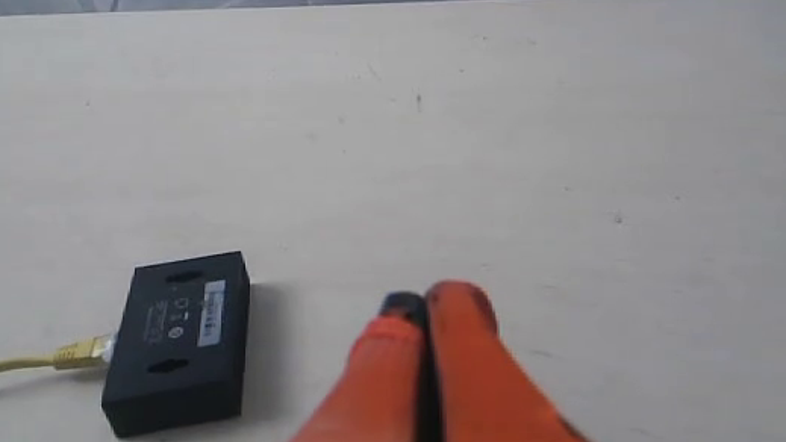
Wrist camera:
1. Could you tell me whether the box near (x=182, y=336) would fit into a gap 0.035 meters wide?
no
